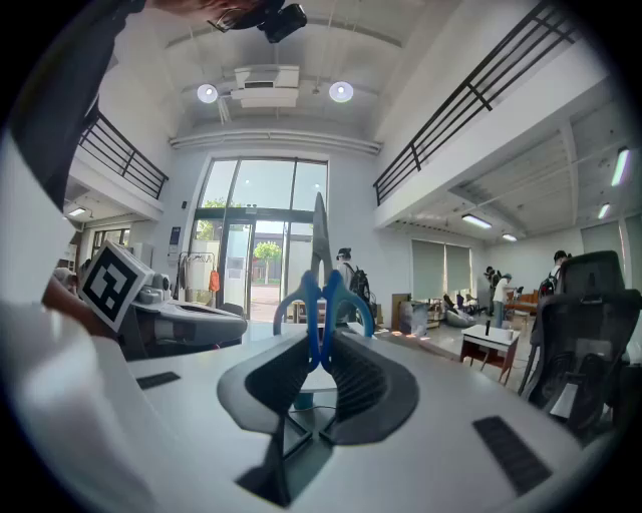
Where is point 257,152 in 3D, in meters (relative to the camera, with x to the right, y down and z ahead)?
(-1.850, -2.994, 3.574)

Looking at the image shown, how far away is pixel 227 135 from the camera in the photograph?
3041mm

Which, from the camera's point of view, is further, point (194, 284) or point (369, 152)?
point (369, 152)

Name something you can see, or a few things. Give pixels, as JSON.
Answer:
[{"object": "scissors", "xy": [323, 299]}]

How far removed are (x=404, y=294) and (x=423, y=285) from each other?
77.6cm

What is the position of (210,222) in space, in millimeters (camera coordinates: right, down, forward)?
(-2882, -918, 3308)

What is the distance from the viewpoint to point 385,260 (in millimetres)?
3689

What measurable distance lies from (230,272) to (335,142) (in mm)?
4374

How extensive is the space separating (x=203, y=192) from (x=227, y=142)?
1.574 m

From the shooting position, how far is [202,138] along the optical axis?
9.520 ft

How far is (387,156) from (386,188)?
2.957 ft

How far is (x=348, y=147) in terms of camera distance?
12.429 ft

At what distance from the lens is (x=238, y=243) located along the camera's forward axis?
3.415 metres

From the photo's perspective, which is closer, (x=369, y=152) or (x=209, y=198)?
(x=209, y=198)

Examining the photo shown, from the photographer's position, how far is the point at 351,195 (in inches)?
147.27

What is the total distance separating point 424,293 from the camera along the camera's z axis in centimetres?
384.1

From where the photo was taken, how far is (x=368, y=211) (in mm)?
3758
